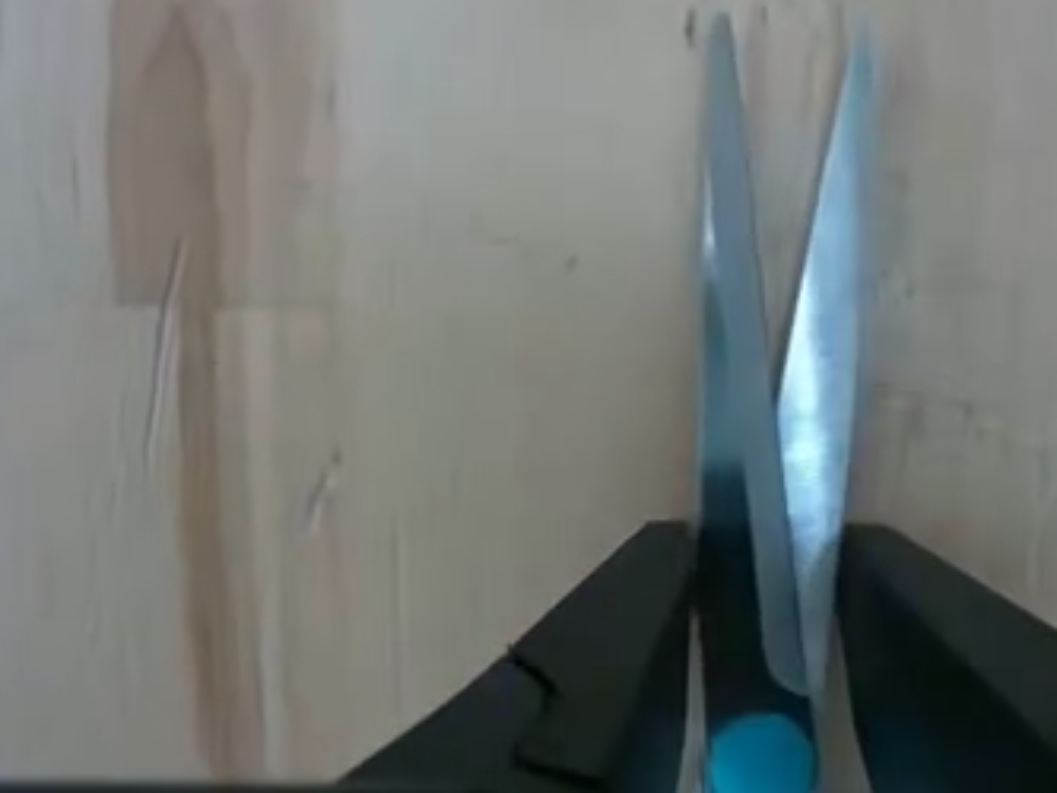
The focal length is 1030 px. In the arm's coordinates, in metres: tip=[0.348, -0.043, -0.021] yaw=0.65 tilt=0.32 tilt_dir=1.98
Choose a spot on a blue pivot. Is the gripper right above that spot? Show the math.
Blue pivot: at (763, 766)
Going straight down, the gripper lands at: (769, 564)
Gap right in the picture ~ -0.002 m
Gap up in the picture ~ -0.017 m
Picture right, in the arm's axes = (cos(yaw), sin(yaw)) = (cos(0.65), sin(0.65)) = (0.796, 0.605)
Picture up, in the arm's axes = (-sin(yaw), cos(yaw)) = (-0.605, 0.796)
Move = gap right * picture right + gap up * picture up = -0.002 * (0.796, 0.605) + (-0.017) * (-0.605, 0.796) = (0.009, -0.015) m
New position = tip + move = (0.348, -0.043) + (0.009, -0.015) = (0.357, -0.058) m
Distance to move = sqrt(0.009**2 + (-0.015)**2) = 0.017 m
Lined up (within 0.02 m)? 0.017 < 0.02, so yes
